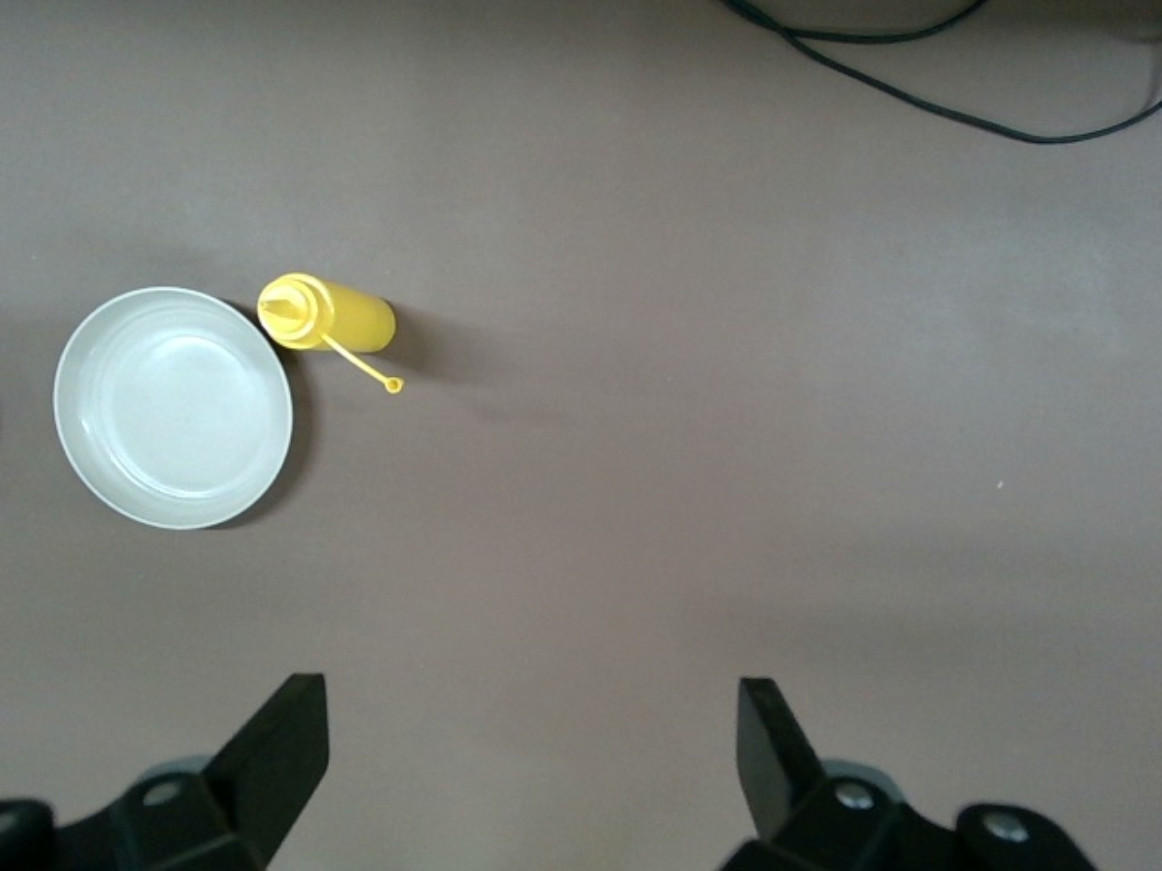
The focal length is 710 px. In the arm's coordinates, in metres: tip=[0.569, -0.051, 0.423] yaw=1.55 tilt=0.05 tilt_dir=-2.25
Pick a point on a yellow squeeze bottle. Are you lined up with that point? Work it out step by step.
Yellow squeeze bottle: at (309, 313)
Going straight down, the gripper lands at: (589, 468)
Error right in the picture ≈ -0.165 m
Error up in the picture ≈ 0.117 m
Picture right, in the arm's axes = (cos(yaw), sin(yaw)) = (cos(1.55), sin(1.55)) = (0.021, 1.000)
Picture up, in the arm's axes = (-sin(yaw), cos(yaw)) = (-1.000, 0.021)
Move = error right * picture right + error up * picture up = -0.165 * (0.021, 1.000) + 0.117 * (-1.000, 0.021) = (-0.120, -0.163) m
Goal = tip + move = (0.569, -0.051) + (-0.120, -0.163) = (0.449, -0.214) m
Length of the move = sqrt((-0.120)^2 + (-0.163)^2) = 0.202 m
Lined up (within 0.02 m)? 0.202 >= 0.02, so no
